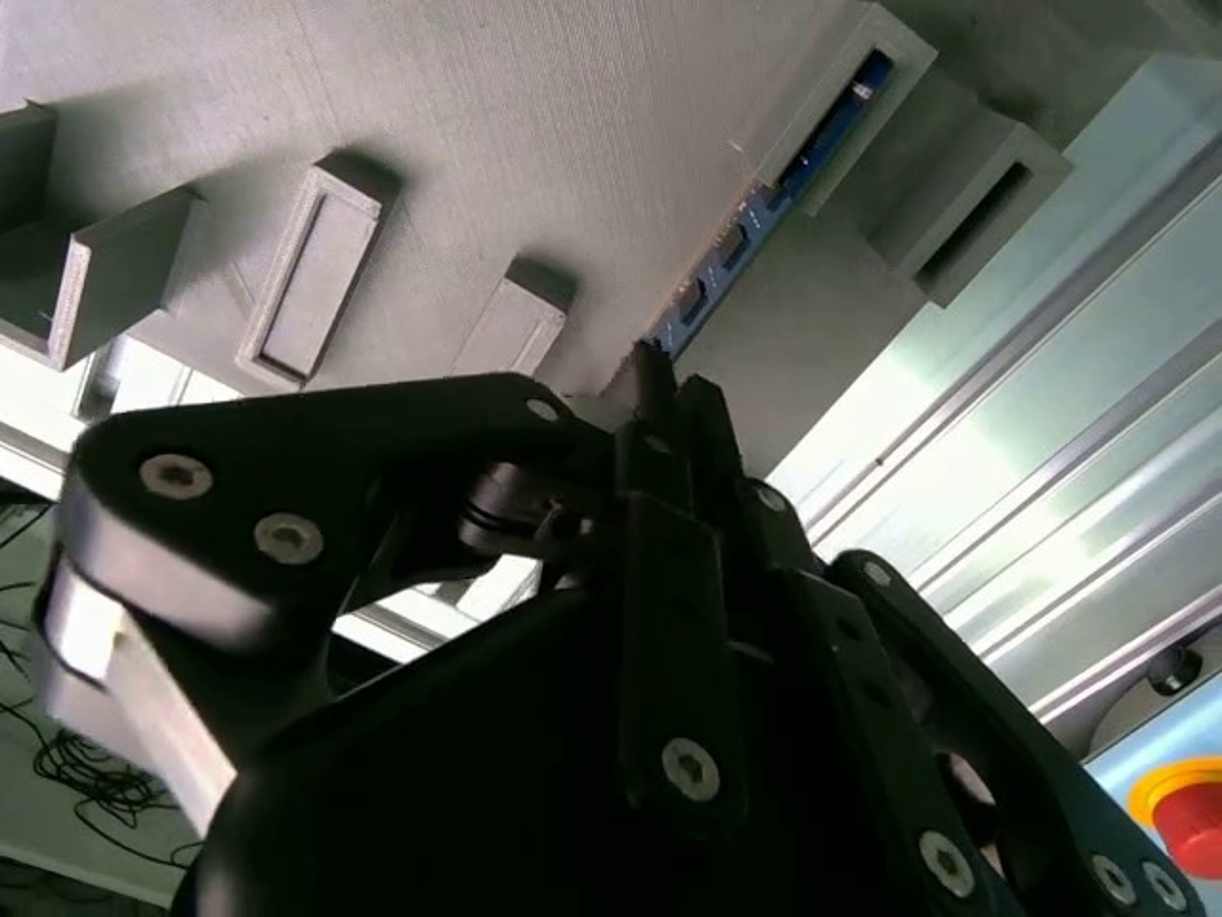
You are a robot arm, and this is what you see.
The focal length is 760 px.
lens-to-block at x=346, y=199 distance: 16 cm
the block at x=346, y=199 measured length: 6 cm
